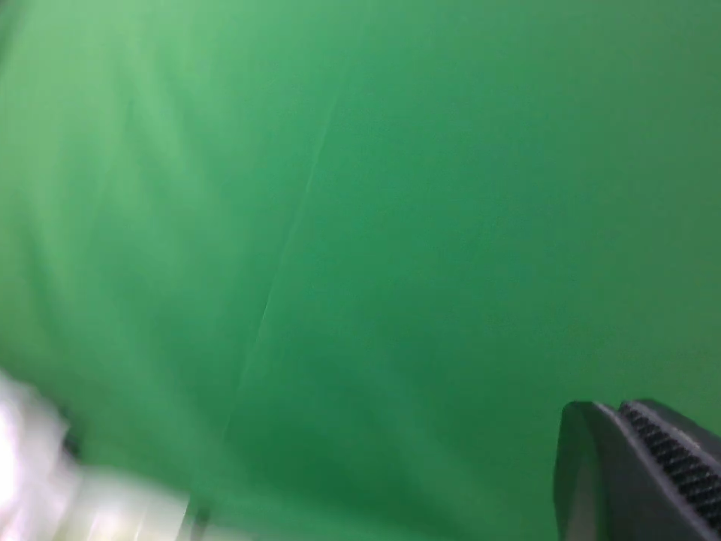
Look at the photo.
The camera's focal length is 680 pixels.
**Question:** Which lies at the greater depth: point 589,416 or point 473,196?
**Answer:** point 473,196

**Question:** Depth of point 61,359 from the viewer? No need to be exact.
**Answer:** 656 millimetres

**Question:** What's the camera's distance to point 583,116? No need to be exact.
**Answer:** 688 millimetres

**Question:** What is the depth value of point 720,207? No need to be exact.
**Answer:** 710 millimetres

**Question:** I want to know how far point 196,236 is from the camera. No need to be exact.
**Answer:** 660 millimetres

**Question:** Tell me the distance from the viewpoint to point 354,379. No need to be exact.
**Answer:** 695 millimetres

